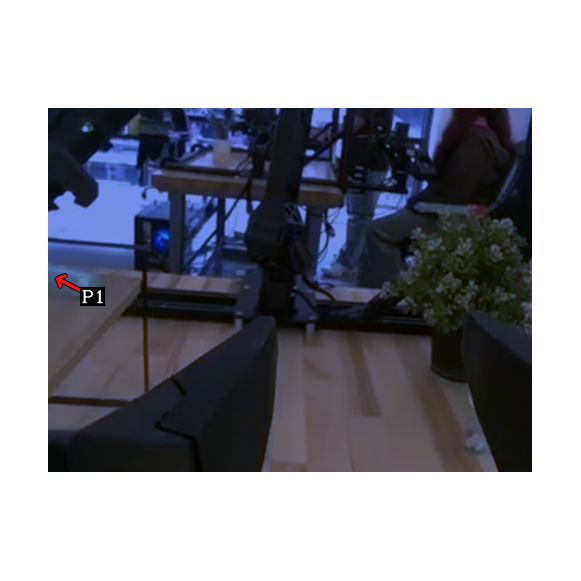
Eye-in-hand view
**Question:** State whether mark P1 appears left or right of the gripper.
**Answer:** For mark P1, it's left.

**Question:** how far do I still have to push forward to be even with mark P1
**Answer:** 30.5 cm.

